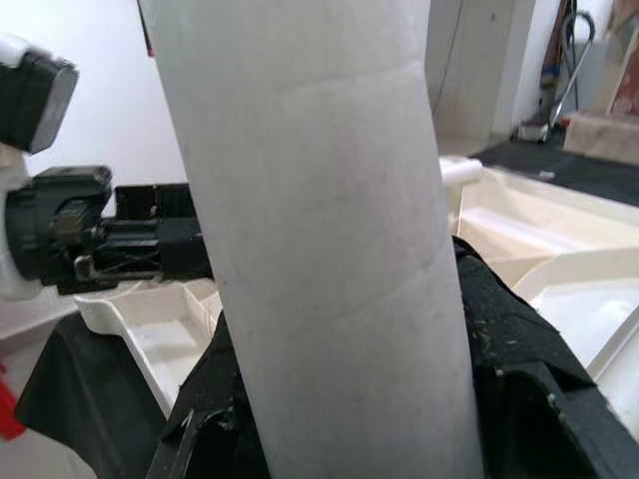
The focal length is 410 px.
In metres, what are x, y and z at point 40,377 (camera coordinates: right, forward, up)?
(-0.215, 0.308, -0.111)

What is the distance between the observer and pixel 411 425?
2.14 inches

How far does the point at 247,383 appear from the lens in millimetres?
60

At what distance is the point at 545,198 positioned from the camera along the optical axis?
0.493 m

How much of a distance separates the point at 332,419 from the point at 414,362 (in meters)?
0.013

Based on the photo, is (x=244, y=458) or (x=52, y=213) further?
(x=52, y=213)

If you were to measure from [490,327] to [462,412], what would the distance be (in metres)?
0.013

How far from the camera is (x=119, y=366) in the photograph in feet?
0.957

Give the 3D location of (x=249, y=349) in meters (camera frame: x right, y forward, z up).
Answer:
(-0.010, 0.058, -0.017)

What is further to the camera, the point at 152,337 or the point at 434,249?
the point at 152,337

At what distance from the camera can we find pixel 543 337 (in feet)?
0.198

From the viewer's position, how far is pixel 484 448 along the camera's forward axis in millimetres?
61

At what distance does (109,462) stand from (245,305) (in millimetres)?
241

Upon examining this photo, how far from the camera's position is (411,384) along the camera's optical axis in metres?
0.054

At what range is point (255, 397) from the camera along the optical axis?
0.059 meters

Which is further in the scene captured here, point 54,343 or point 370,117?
point 54,343

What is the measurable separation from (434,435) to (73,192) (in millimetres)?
163
